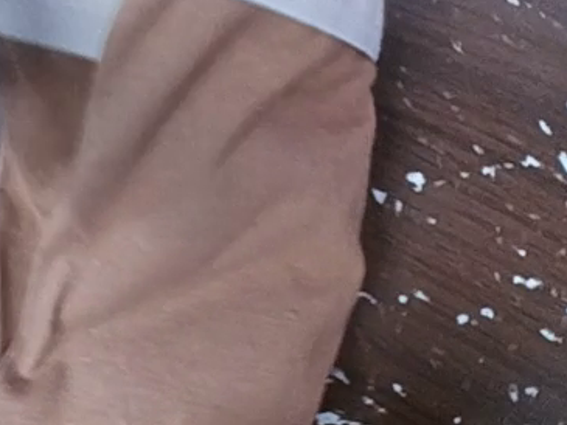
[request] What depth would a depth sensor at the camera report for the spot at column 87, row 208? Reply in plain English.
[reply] It's 9.4 centimeters away.
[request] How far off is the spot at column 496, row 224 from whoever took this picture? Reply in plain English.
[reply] I'd estimate 12.0 centimeters.
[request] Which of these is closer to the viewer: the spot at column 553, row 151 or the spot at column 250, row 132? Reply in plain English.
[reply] The spot at column 250, row 132, it seems.
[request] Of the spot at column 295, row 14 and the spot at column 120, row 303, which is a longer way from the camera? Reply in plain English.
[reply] It would be the spot at column 120, row 303.
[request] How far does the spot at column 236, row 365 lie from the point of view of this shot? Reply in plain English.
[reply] 10.7 centimeters from the camera.
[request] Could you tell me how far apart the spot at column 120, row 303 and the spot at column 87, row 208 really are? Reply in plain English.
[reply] Around 2.3 centimeters, point to point.
